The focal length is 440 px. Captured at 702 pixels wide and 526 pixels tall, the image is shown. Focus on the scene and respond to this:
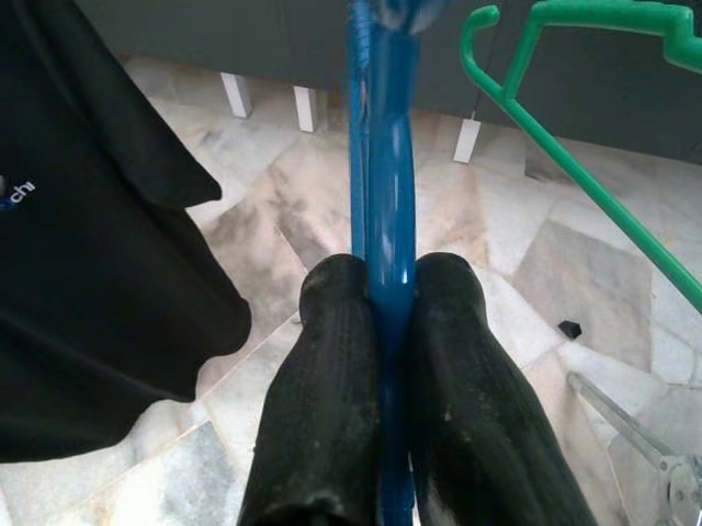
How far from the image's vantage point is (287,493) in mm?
58

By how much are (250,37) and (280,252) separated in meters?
0.431

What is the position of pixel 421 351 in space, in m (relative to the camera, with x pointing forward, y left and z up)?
(0.070, -0.011, -0.014)

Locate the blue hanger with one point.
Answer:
(378, 166)

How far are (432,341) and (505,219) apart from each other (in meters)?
0.973

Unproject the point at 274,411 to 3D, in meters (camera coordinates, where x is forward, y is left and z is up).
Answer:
(0.063, 0.011, -0.021)

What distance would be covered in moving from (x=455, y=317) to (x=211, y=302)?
0.645 m

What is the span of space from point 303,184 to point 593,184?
2.962 ft

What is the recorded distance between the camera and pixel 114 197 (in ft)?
1.361

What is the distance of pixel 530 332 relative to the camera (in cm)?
84.2

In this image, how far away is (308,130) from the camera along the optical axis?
113.0cm

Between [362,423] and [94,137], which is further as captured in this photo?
[94,137]

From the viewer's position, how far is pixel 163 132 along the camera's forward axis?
1.310ft

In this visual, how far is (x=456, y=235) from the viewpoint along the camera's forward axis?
0.960m

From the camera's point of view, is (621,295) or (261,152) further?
(261,152)

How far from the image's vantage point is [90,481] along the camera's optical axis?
72.9cm

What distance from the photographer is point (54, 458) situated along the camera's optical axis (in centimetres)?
62.3

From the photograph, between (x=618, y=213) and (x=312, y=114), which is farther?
(x=312, y=114)
